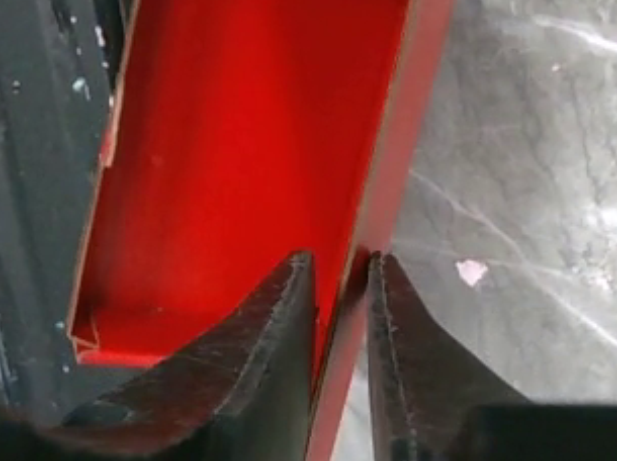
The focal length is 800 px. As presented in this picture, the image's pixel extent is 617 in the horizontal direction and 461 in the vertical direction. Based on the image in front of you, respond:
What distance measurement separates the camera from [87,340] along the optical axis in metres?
0.221

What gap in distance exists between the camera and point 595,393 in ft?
0.831

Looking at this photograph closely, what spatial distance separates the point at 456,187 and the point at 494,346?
54mm

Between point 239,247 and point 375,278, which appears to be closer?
point 375,278

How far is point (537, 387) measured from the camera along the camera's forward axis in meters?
0.257

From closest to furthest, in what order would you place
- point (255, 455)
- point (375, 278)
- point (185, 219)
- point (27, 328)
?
point (255, 455)
point (375, 278)
point (185, 219)
point (27, 328)

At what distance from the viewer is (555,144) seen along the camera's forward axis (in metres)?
0.239

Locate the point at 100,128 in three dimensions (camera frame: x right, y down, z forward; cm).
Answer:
(-6.9, -3.4, 26.9)

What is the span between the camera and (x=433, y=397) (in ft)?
0.270

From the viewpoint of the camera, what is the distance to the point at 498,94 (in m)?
0.240

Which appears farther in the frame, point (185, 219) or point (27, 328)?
point (27, 328)

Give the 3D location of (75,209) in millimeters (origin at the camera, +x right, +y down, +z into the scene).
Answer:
(-78, -8, 276)

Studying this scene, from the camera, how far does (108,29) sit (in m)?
0.262

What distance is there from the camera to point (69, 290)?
282 mm

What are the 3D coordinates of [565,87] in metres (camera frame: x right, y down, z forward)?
(0.078, -0.043, 0.235)

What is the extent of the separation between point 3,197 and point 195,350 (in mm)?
205

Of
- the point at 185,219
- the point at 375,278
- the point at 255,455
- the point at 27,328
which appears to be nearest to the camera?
the point at 255,455

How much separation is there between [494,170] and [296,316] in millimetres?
148

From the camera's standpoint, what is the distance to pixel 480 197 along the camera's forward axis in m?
0.248

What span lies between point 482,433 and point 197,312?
0.205 metres

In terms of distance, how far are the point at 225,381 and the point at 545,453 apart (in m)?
0.059

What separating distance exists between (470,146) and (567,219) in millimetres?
38
